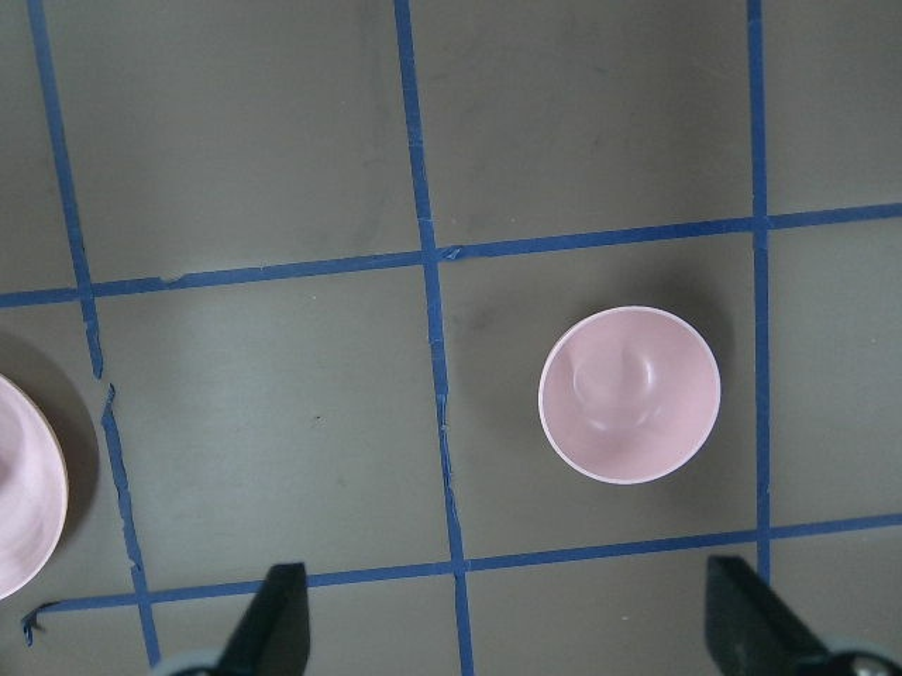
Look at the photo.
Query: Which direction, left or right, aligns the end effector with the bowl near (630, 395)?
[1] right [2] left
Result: [1] right
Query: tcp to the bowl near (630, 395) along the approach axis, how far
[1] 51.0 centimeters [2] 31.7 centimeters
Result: [2] 31.7 centimeters
